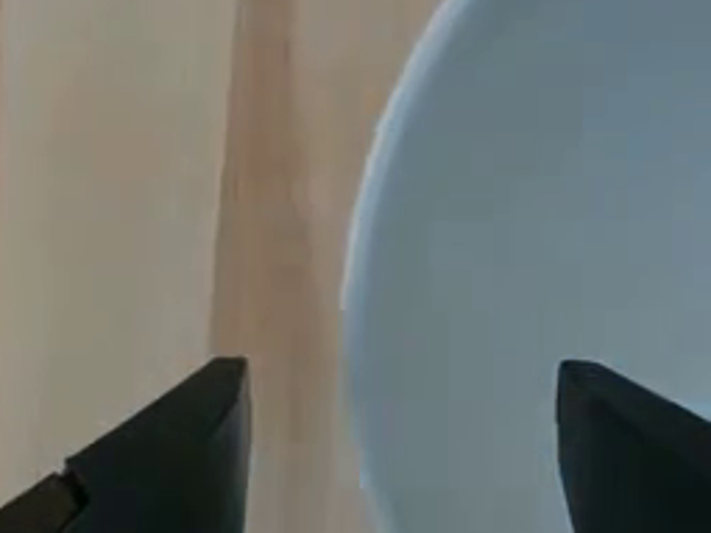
Input: Can you tell how much farther the camera is from the point at [9, 336] than from the point at [447, 447]?
Output: ~4.2 centimetres.
Input: distance from camera to the point at [581, 445]?
Output: ~9.8 centimetres.
Input: From the camera, how far is the point at [461, 419]?
Output: ~14.7 centimetres.
Input: What is the Euclidean distance between the point at [461, 419] and the point at [581, 445]?
Output: ~4.9 centimetres.
